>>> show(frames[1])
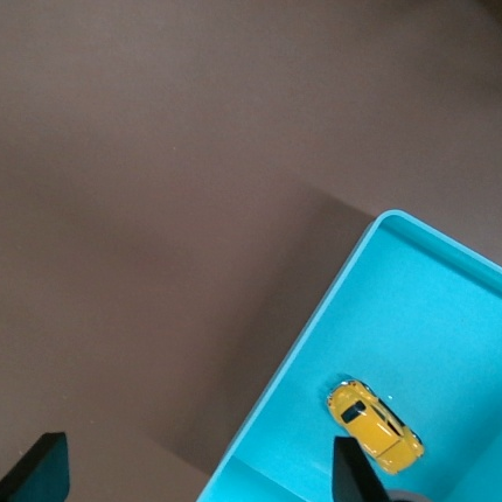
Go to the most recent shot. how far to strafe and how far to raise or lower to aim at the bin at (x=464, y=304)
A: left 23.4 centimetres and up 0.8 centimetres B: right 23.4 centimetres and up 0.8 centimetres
B
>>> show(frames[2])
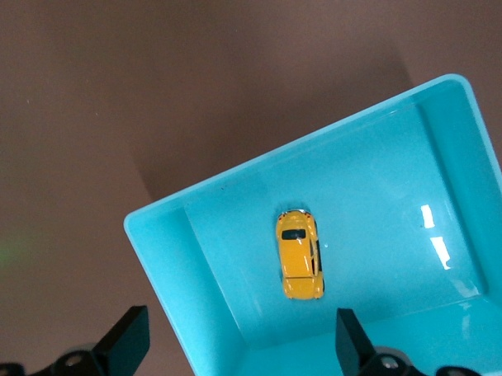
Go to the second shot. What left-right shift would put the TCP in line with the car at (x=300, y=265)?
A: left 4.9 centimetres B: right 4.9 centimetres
B
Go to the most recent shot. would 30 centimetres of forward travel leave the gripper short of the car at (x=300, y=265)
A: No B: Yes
A
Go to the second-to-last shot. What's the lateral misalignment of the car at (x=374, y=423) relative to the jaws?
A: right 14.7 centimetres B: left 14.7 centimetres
A
